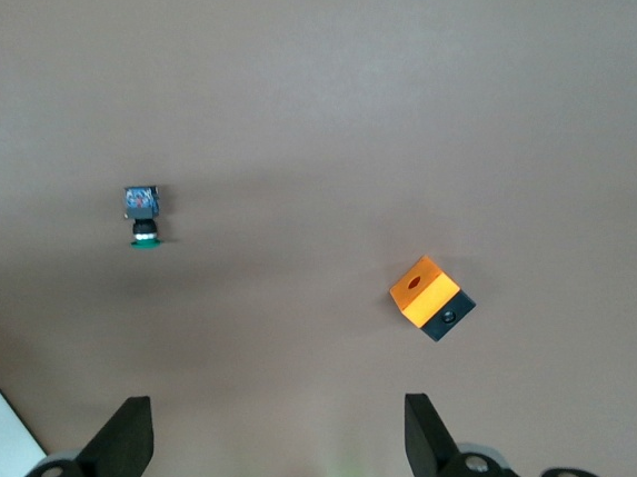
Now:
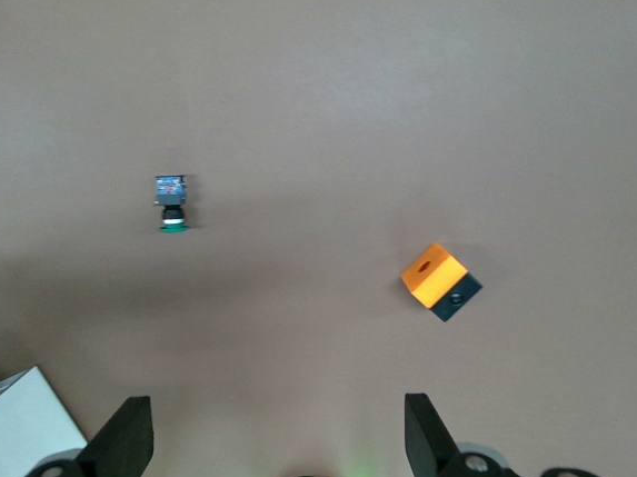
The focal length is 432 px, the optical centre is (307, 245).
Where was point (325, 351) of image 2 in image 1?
[310, 369]
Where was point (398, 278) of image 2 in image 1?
[386, 293]
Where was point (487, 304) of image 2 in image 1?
[480, 323]
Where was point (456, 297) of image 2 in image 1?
[448, 316]
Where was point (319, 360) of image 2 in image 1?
[304, 379]
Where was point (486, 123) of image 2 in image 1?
[480, 130]
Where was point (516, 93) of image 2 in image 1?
[512, 99]
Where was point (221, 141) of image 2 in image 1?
[196, 149]
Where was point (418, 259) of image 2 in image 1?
[408, 274]
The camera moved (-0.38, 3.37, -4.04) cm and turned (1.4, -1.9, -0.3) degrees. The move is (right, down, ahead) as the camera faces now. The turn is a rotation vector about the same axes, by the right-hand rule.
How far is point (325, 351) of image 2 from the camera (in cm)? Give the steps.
In image 1: (310, 369)
Lens distortion: small
Corrected for the turn = (310, 369) rotated by (-1.4, 1.9, 0.3) degrees = (324, 381)
Disparity in y = 381 - 351 = 30 px
Pixels from centre = 381 - 245 = 136 px
Depth = (focal length * move down - pixels from centre * move ahead) / disparity = (432 * 3.37 - 136 * (-4.04)) / 30 = (1455.84 - (-549.44)) / 30 = 2005.28 / 30 = 66.8 cm
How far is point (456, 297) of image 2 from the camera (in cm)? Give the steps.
In image 1: (448, 316)
Lens distortion: small
Corrected for the turn = (448, 316) rotated by (-1.4, 1.9, 0.3) degrees = (464, 329)
Disparity in y = 329 - 297 = 32 px
Pixels from centre = 329 - 245 = 84 px
Depth = (focal length * move down - pixels from centre * move ahead) / disparity = (432 * 3.37 - 84 * (-4.04)) / 32 = (1455.84 - (-339.36)) / 32 = 1795.2 / 32 = 56.1 cm
